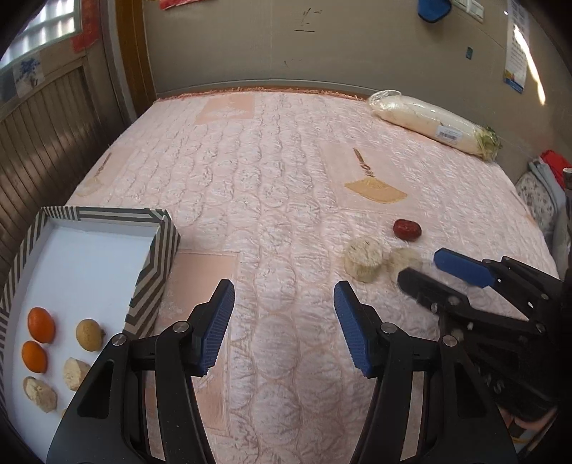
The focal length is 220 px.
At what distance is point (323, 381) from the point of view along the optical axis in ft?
0.382

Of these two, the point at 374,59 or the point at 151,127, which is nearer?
the point at 151,127

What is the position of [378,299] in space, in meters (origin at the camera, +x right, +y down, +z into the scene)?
(0.073, 0.051, 0.152)

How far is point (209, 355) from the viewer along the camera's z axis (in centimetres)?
7.2

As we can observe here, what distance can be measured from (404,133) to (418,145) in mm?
38

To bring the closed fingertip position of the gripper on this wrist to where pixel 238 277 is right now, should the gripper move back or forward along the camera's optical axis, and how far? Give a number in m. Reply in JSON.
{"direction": "forward", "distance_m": 0.029}

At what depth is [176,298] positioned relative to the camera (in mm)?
146

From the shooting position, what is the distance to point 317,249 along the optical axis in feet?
0.584

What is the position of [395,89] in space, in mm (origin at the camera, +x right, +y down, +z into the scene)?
(352, -452, 515)

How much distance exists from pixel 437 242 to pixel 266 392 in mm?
205

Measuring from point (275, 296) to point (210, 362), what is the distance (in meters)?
0.084

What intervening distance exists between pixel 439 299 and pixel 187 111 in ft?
1.542

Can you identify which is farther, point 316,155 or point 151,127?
point 151,127

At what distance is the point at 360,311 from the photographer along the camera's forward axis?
90 mm

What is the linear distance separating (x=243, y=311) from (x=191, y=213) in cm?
10.7

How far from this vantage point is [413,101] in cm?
29.6

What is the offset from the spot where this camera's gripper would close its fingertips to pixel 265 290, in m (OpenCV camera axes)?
(-0.013, 0.006, 0.024)

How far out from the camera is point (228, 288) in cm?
11.2

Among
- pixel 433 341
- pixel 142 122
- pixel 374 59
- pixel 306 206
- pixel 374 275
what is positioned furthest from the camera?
pixel 374 59

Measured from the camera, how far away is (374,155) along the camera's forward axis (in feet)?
0.892

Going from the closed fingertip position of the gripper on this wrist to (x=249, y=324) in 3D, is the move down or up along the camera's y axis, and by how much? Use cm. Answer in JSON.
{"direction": "down", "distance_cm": 2.7}

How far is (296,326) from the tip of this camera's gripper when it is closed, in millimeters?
31

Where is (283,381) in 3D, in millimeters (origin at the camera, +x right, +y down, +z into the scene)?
(1, 93, 116)

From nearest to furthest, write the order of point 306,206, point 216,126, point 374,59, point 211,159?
point 306,206 < point 211,159 < point 216,126 < point 374,59

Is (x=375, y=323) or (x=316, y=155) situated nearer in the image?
(x=375, y=323)

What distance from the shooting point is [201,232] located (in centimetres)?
18.3

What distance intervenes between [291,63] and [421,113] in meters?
0.395
